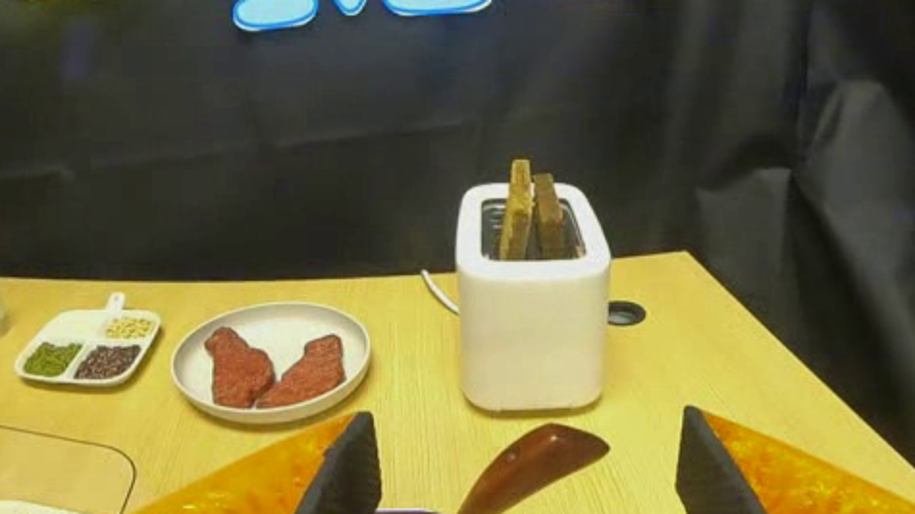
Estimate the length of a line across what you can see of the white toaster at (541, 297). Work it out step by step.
Physical size: about 11.1 cm
Endpoints: (461, 297), (607, 297)
Size in pixels = 607 - 461 = 146 px
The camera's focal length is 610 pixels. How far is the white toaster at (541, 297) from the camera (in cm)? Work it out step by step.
Depth = focal length * physical size / size in pixels = 610 * 11.1 / 146 = 46.4 cm
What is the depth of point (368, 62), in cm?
84.1
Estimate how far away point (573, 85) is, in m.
0.934
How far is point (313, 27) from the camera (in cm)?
80.7
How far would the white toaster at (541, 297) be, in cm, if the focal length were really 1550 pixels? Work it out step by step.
Depth = focal length * physical size / size in pixels = 1550 * 11.1 / 146 = 117.8 cm
